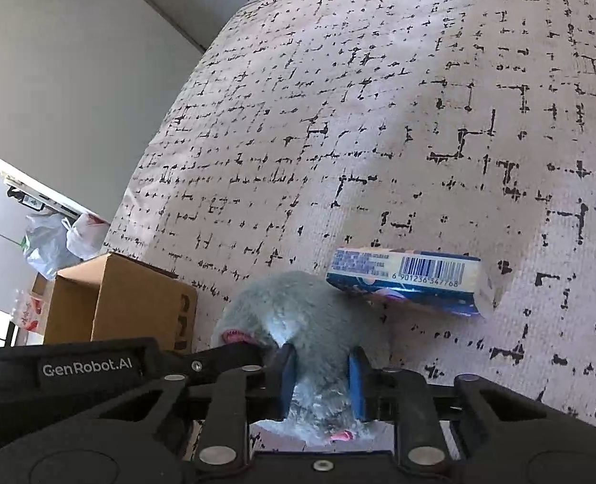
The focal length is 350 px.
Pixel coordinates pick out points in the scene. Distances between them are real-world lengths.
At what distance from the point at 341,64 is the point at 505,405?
0.338 m

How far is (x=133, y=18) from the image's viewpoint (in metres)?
1.223

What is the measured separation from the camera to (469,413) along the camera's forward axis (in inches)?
2.67

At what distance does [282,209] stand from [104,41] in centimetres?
144.7

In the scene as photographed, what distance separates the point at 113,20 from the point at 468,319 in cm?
166.5

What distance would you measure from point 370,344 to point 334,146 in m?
0.178

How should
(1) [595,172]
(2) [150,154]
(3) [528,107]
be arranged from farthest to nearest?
(2) [150,154]
(3) [528,107]
(1) [595,172]

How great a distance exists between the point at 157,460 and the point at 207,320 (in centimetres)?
24.9

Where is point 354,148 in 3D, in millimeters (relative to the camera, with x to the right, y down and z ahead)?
(41, -70, 257)

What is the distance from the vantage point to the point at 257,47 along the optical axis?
45.3 centimetres

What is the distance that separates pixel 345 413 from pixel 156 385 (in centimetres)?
7.5

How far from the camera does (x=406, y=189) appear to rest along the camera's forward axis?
216 millimetres

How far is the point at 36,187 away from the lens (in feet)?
3.909

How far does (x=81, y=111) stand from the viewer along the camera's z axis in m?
1.162

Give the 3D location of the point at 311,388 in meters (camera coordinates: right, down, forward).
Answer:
(0.004, 0.055, 0.126)

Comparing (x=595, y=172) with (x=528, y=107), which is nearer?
(x=595, y=172)

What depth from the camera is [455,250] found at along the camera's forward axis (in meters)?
0.183

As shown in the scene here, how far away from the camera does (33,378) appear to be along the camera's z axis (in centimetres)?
8.2

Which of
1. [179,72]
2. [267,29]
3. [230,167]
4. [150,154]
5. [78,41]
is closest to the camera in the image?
[230,167]

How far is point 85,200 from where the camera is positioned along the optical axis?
1.246m

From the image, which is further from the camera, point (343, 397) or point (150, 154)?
point (150, 154)

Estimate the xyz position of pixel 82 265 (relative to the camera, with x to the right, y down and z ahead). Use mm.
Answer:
(-197, 17, 281)

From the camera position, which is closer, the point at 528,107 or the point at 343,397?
the point at 343,397
